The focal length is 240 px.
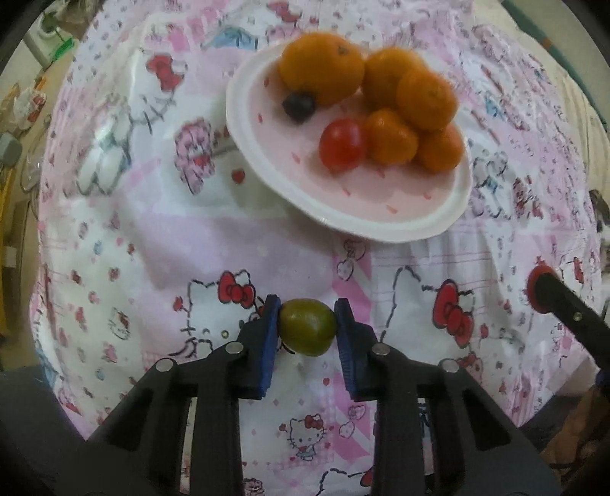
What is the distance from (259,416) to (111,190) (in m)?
0.166

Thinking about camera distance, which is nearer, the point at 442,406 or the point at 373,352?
the point at 442,406

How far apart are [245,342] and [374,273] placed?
0.097m

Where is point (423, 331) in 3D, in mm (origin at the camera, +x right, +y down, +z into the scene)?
(85, 63, 148)

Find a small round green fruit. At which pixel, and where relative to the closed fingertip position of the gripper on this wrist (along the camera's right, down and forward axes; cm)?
(307, 331), offset (0.1, 0.5, -2.6)

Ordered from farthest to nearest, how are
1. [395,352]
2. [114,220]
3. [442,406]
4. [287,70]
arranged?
[287,70]
[114,220]
[395,352]
[442,406]

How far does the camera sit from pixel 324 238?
146 millimetres

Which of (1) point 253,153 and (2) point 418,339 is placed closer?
(1) point 253,153

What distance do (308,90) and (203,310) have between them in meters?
0.158

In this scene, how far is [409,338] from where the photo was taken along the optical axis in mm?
145

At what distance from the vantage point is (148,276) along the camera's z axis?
114mm

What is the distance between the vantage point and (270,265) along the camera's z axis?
137 millimetres

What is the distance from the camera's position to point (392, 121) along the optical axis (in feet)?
0.441

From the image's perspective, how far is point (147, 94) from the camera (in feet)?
0.372

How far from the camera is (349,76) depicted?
128mm

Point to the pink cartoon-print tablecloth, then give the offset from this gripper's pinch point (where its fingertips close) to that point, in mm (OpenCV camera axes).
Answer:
(160, 237), offset (-84, -39, -13)

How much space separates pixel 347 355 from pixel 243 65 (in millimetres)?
187

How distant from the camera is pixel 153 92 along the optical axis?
118mm

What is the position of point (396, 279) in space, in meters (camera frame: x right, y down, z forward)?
(0.061, 0.023, 0.151)
